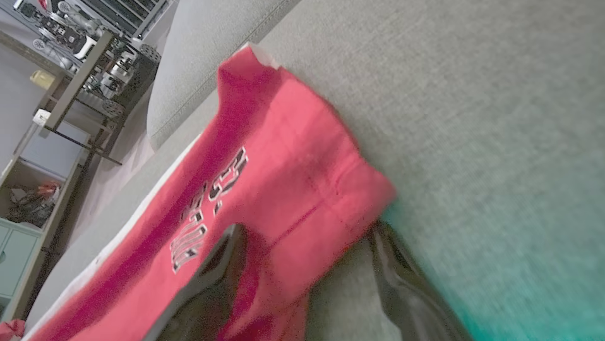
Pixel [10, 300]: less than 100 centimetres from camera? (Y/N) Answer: N
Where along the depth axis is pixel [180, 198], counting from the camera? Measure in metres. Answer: 0.149 metres
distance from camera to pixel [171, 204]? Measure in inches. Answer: 5.9 inches
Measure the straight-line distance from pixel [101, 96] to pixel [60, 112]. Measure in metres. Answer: 0.765 metres
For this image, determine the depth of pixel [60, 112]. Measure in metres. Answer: 1.667 metres
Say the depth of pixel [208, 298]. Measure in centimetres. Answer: 7.6 centimetres
